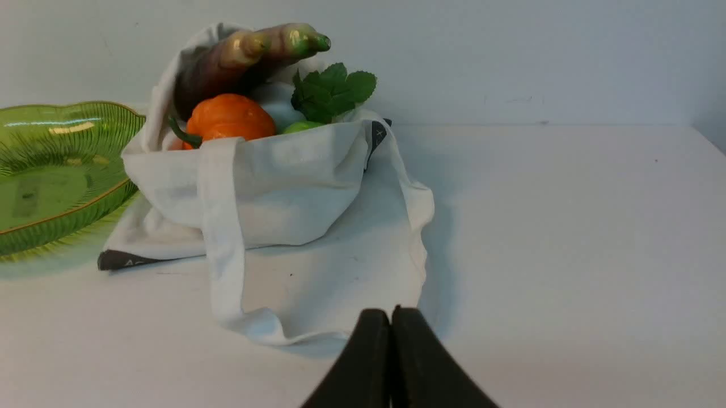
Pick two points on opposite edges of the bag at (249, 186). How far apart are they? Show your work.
Actual size ≈ 23.1 cm
Edges: (138, 133), (424, 269)
Size in the image = √((424 − 138)² + (269 − 133)²) = 317 px
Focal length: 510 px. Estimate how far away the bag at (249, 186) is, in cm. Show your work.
Distance = focal length × actual size ÷ size in the image = 510 × 23.1 ÷ 317 = 37.2 cm
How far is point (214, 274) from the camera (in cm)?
28.5
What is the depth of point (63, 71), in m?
0.566
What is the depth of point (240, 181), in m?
0.328
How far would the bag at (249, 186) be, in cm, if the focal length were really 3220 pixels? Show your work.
Distance = focal length × actual size ÷ size in the image = 3220 × 23.1 ÷ 317 = 234.6 cm
